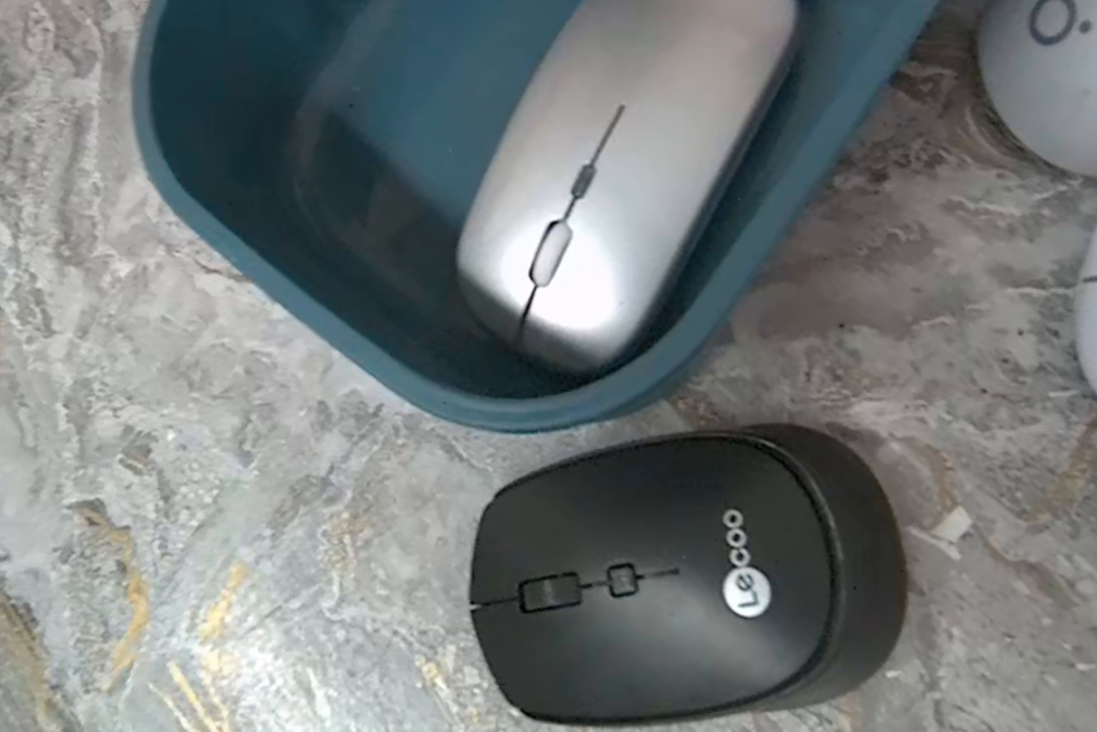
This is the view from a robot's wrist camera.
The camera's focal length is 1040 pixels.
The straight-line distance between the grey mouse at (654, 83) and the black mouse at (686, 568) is 11.1 centimeters.
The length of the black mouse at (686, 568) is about 9.8 centimeters.
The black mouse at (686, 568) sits 22.7 centimeters from the camera.
